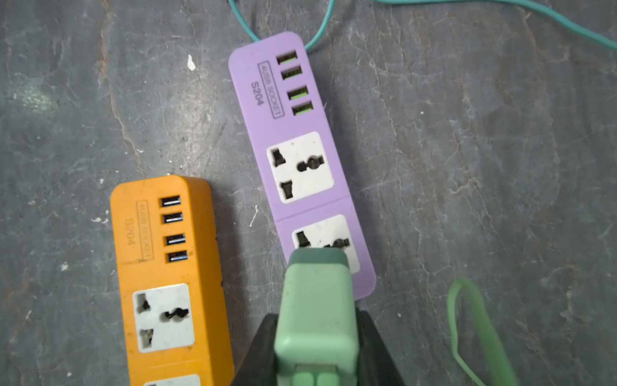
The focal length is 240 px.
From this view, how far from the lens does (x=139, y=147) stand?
7.10 inches

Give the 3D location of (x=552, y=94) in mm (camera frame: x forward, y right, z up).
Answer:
(172, 180, 68)

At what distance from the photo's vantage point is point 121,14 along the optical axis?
18.2 centimetres

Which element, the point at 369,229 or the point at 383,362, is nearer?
the point at 383,362

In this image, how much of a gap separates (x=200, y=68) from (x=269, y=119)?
0.258ft

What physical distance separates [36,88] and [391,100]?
10.46 inches

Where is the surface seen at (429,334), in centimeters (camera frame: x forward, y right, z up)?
(17.2, 8.6, -9.3)

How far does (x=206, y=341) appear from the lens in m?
0.146

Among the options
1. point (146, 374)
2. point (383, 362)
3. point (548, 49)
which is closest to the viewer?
point (383, 362)

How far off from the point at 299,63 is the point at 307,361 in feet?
0.474

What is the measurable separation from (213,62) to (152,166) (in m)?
0.086

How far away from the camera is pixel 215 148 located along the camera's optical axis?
179 mm

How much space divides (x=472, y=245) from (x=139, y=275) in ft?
0.722

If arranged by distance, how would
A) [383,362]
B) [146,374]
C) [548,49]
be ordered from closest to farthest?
[383,362] → [146,374] → [548,49]

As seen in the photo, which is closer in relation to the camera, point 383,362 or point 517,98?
point 383,362

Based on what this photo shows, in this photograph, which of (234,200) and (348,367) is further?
(234,200)

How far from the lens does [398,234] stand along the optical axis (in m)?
0.174

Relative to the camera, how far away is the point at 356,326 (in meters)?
0.077

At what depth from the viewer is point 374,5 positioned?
0.177 metres

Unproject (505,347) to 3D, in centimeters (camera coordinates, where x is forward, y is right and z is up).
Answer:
(17.0, 13.9, -10.2)

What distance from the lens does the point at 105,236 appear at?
0.590 feet

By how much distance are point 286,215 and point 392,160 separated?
8.7 cm

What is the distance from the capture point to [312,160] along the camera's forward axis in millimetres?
151
